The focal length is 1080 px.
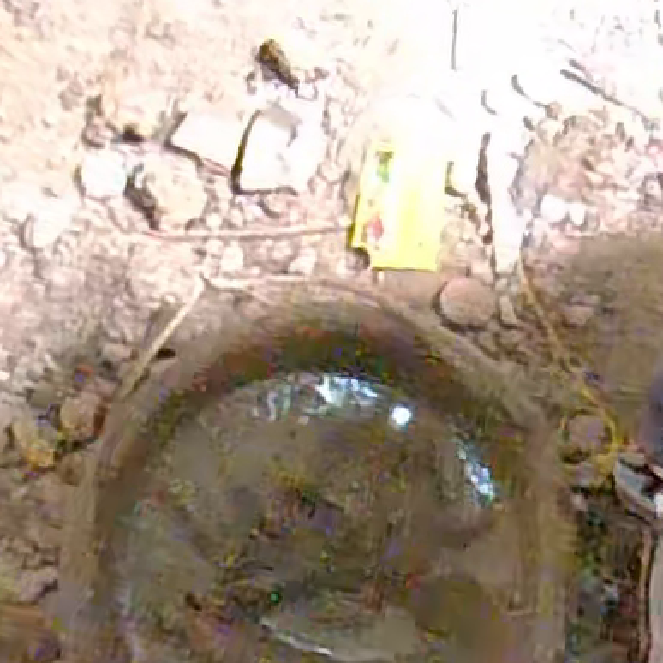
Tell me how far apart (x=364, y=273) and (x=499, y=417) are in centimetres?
19.7

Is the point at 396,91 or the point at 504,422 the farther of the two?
the point at 396,91

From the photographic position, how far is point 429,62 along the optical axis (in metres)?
0.82

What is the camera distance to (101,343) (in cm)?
75.6

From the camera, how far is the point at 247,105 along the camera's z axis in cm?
82.5

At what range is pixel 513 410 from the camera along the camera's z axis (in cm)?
60.1

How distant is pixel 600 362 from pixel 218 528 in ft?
0.95

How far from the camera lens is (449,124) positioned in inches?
31.38

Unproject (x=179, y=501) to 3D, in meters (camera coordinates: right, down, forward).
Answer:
(-0.078, 0.086, 0.580)

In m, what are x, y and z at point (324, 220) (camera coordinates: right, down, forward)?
(-0.005, -0.082, 0.794)

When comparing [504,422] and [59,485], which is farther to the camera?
[59,485]

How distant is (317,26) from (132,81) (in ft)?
0.49

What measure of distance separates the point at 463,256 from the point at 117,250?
9.75 inches

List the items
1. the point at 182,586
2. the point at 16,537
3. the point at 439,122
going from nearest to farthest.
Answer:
the point at 182,586 → the point at 16,537 → the point at 439,122

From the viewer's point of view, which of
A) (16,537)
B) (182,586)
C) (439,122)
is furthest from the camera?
(439,122)

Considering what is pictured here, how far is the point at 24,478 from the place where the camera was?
2.380 ft

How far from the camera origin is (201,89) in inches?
33.05

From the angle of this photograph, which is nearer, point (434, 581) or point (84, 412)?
point (434, 581)

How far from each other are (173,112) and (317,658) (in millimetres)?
444

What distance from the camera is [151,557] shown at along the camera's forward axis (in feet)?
1.86

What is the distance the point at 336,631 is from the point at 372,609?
2.1cm

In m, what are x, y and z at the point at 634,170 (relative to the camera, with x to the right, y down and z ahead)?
(0.223, -0.118, 0.776)

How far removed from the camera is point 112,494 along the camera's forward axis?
57.6 cm
